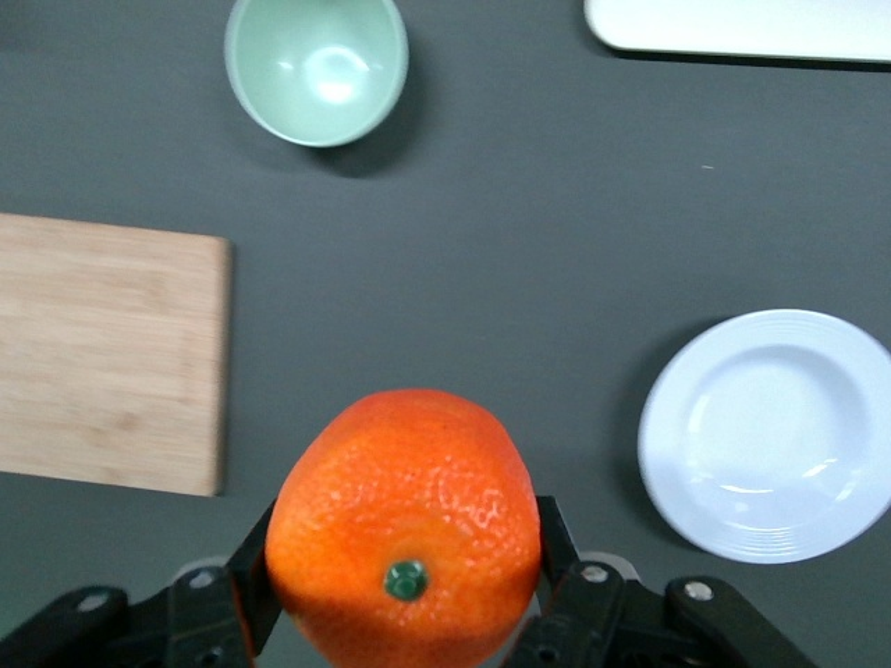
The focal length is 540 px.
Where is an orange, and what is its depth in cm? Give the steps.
Position in the image: (404, 549)
Endpoints: (269, 528), (538, 528)
Size in pixels = 538 − 269 = 269 px
Real size ≈ 6.4 cm
Depth = focal length × real size / size in pixels = 540 × 6.4 / 269 = 12.8 cm
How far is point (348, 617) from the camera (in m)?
0.119
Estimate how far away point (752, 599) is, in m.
0.495
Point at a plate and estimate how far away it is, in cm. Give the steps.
Position in the image: (766, 444)
Endpoints: (765, 311), (765, 562)
Size in pixels = 562 − 311 = 251 px
Real size ≈ 21.7 cm
Depth = focal length × real size / size in pixels = 540 × 21.7 / 251 = 46.7 cm
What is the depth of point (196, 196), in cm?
47.6
